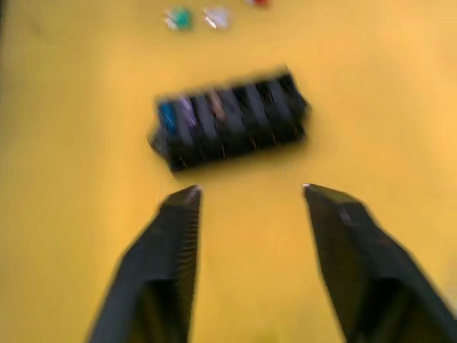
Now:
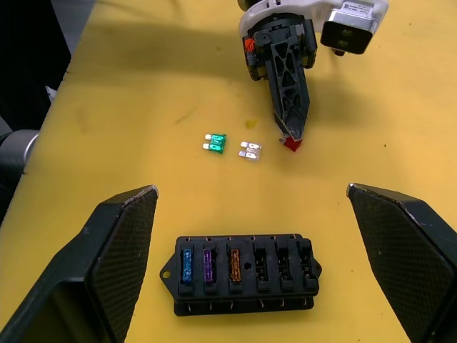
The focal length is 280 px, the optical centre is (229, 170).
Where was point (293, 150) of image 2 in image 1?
[263, 4]
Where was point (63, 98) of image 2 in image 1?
[11, 10]
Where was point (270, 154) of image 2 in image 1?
[240, 16]
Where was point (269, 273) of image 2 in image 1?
[254, 109]
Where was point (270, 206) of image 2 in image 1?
[249, 63]
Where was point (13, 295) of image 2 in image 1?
[18, 189]
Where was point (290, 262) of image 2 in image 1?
[273, 95]
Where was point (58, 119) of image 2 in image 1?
[12, 32]
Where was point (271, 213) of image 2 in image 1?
[251, 69]
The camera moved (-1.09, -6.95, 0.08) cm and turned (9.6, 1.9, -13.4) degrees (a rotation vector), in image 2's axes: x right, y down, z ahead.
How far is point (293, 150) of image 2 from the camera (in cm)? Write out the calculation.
Match in image 1: (263, 4)
Lens distortion: small
With the camera's turn undone = (263, 4) rotated by (-9.6, -1.9, 13.4) degrees = (281, 72)
Disparity in y = 72 − 150 = -78 px
Pixels from centre = 72 − 170 = -98 px
Depth = (focal length × move down − pixels from centre × move ahead) / disparity = (280 × (-6.95) − (-98) × 0.08) / (-78) = (-1946 − (-7.84)) / (-78) = -1938.16 / (-78) = 24.8 cm
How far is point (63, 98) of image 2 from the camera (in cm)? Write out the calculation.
Match in image 1: (11, 10)
Lens distortion: too large to triangulate
Estimated depth ≈ 24.7 cm
